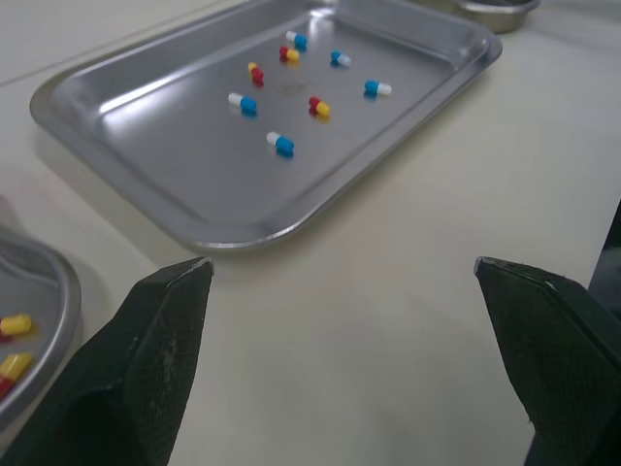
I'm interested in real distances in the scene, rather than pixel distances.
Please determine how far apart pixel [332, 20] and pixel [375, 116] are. I get 167 millimetres.
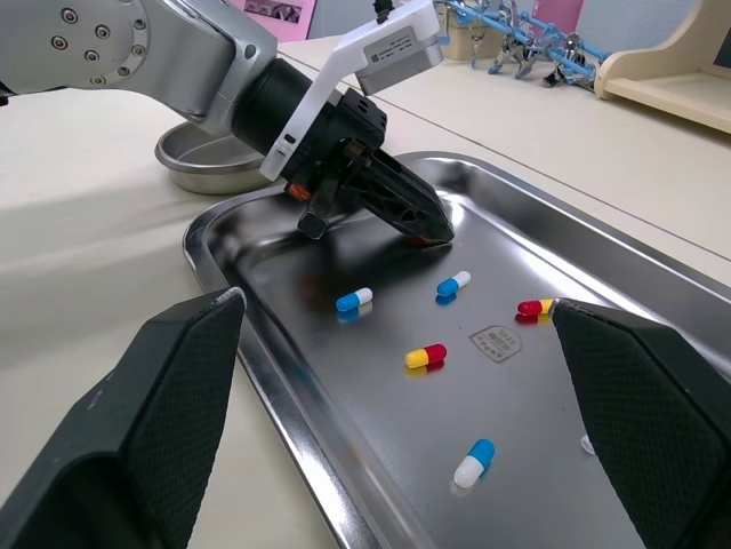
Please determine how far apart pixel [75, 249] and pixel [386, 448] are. I get 223 millimetres.
